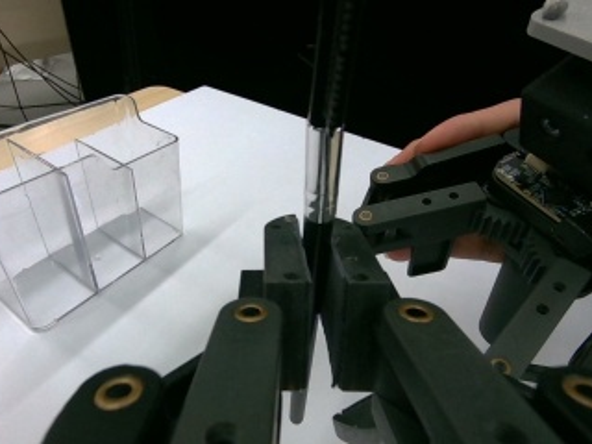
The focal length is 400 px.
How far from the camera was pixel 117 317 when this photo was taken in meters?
0.256

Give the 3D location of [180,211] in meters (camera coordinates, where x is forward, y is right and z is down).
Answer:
(0.303, -0.089, -0.008)

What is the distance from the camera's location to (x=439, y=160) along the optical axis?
0.159m

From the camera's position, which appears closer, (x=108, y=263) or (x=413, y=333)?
(x=413, y=333)

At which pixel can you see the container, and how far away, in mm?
(58,202), 211 mm

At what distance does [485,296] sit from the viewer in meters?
0.310

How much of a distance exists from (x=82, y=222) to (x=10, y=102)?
1931mm

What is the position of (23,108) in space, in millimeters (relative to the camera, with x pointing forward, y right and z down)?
(1541, -1092, -456)

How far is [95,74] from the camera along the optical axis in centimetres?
132.8

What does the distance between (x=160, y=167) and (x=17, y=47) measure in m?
1.553

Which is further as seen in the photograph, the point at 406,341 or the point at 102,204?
the point at 102,204

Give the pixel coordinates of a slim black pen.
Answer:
(320, 174)

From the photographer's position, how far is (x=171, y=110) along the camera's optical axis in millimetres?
497

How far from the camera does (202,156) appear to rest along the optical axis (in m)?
0.420

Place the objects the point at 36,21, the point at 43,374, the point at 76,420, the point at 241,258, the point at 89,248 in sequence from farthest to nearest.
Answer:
the point at 36,21 → the point at 241,258 → the point at 89,248 → the point at 43,374 → the point at 76,420

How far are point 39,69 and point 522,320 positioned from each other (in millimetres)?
1838

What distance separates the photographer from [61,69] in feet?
5.364

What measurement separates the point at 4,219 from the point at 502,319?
0.249m

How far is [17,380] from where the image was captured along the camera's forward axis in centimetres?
21.4
